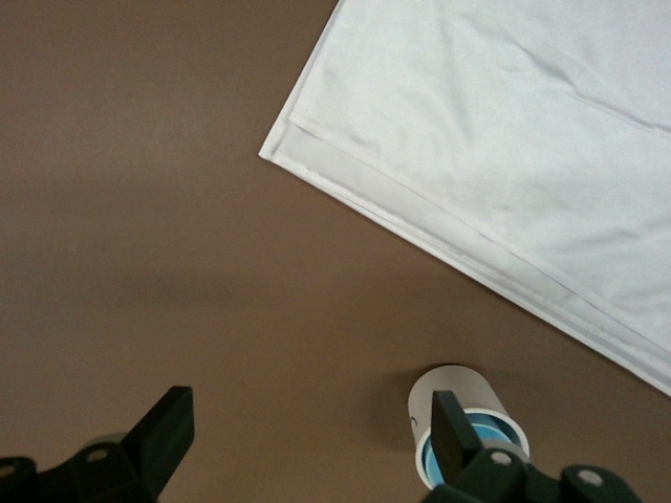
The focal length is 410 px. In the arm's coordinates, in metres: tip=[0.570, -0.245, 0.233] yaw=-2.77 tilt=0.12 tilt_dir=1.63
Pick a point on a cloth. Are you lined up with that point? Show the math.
Cloth: at (497, 131)
Where the gripper would land: (337, 270)
Error right in the image ≈ 0.146 m
Error up in the image ≈ 0.128 m
Image right, in the arm's axes = (cos(yaw), sin(yaw)) = (cos(-2.77), sin(-2.77)) = (-0.932, -0.363)
Image up, in the arm's axes = (-sin(yaw), cos(yaw)) = (0.363, -0.932)
Move = error right · image right + error up · image up = 0.146 · (-0.932, -0.363) + 0.128 · (0.363, -0.932) = (-0.090, -0.172) m
Goal = tip + move = (0.570, -0.245) + (-0.090, -0.172) = (0.480, -0.417) m
Length of the move = √((-0.090)² + (-0.172)²) = 0.194 m
Lined up (within 0.02 m)? 0.194 ≥ 0.02, so no
